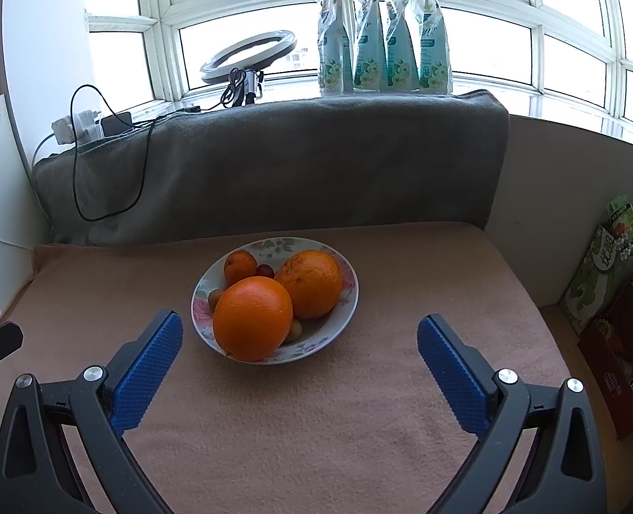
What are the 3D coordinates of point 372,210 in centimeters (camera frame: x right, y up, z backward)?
(7.7, 6.3, -38.3)

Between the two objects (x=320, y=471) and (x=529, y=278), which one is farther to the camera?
(x=529, y=278)

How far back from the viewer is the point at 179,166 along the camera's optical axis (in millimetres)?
324

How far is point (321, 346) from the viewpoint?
0.776 ft

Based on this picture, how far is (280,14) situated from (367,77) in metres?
0.715

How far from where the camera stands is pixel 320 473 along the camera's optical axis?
169mm

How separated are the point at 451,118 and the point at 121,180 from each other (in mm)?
463

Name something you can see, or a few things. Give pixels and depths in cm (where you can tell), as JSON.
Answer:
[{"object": "ring light", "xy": [248, 55]}, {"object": "grey cushion", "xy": [273, 164], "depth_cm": 33.3}, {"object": "small mandarin", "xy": [240, 265], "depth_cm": 30.4}, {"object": "peach-coloured cloth", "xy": [296, 427], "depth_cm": 20.3}, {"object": "floral plate", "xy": [345, 311], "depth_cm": 26.8}]

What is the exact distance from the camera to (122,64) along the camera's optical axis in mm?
634

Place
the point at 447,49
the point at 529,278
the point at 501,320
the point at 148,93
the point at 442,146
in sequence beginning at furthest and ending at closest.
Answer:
the point at 148,93, the point at 529,278, the point at 447,49, the point at 442,146, the point at 501,320

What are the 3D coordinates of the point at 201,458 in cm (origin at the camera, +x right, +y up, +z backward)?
(-8.9, -16.8, -17.6)

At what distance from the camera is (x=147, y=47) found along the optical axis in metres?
0.722

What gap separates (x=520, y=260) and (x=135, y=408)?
0.585 meters

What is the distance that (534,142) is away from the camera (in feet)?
1.006

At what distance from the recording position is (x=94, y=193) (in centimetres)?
34.3

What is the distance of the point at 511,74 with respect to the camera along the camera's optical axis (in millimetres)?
842

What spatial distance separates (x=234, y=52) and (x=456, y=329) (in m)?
0.775

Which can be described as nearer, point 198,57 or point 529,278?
point 529,278
